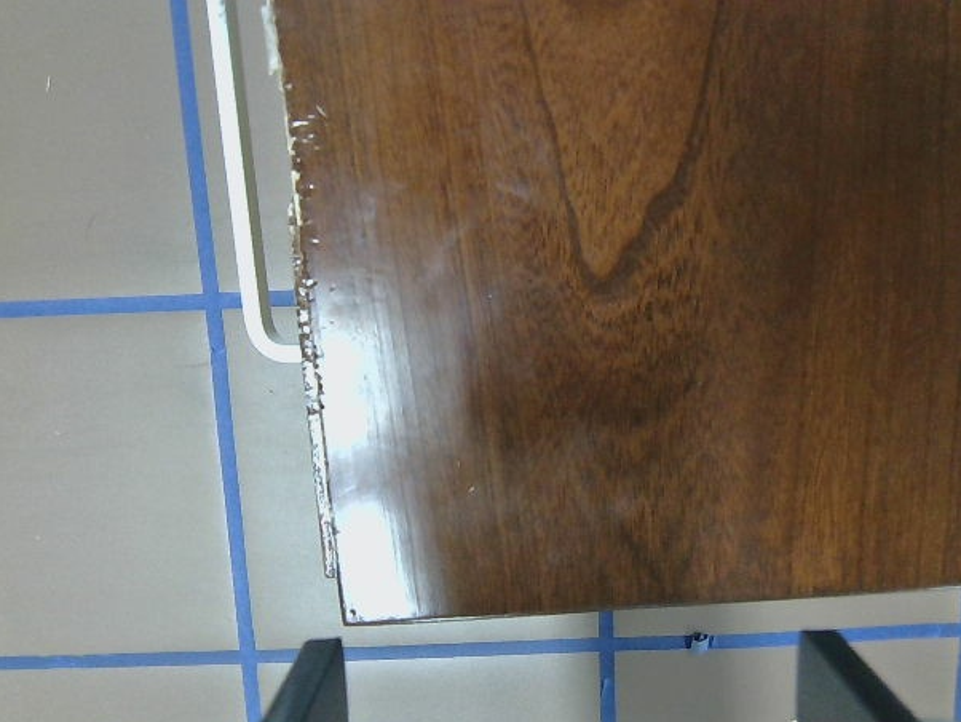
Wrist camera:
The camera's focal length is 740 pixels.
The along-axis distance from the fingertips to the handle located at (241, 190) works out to 15.0 centimeters.
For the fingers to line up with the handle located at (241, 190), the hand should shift 12.0 centimeters left.
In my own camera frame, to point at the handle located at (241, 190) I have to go up.
